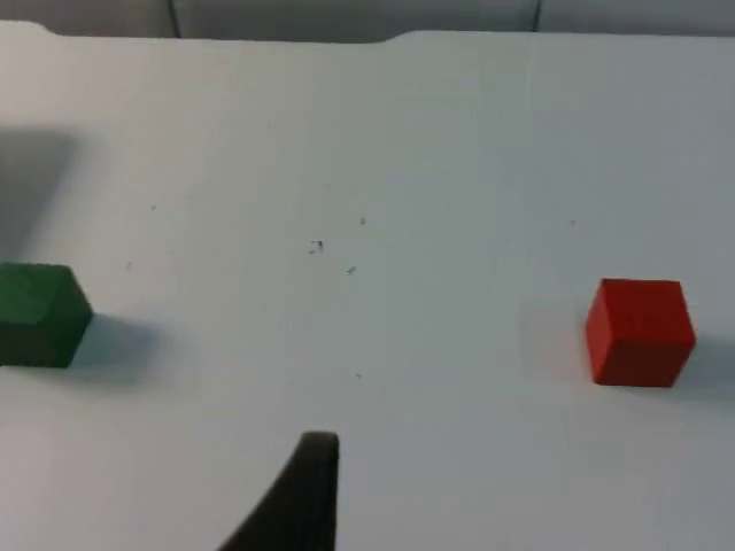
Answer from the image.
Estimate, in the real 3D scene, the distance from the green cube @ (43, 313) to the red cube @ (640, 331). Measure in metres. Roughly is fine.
about 0.36 metres
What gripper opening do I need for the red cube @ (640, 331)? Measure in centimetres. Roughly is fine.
about 7 centimetres
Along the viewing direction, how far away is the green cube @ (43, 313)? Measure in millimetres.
about 440 millimetres
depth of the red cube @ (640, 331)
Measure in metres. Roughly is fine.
about 0.42 metres
